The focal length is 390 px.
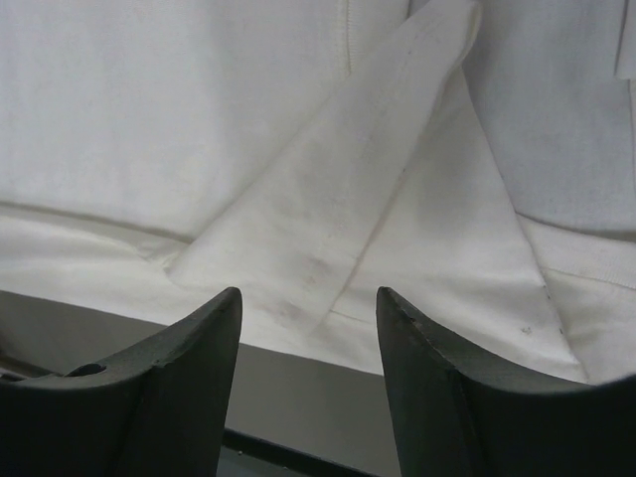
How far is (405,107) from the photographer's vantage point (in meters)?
0.149

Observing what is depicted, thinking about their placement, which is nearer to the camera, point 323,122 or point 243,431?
point 323,122

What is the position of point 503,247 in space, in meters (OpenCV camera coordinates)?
(0.078, 0.003, 0.164)

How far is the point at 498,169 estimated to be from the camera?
150mm

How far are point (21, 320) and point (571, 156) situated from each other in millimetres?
528

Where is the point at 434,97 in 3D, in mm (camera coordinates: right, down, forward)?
(43, -53, 143)

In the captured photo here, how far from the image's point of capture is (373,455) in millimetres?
310

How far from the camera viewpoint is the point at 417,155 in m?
0.158

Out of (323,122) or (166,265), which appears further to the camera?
(166,265)

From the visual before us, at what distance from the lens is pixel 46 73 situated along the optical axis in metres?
0.209

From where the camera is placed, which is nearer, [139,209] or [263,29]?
[263,29]

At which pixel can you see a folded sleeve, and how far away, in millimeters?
(328, 209), 185 millimeters

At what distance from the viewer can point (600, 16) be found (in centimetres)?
11.5

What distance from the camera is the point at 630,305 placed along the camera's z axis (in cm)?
15.7

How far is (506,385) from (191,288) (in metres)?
0.228

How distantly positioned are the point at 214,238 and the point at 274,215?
44 mm

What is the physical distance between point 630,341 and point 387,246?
0.112 meters

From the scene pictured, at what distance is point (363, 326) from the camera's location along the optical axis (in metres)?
0.218
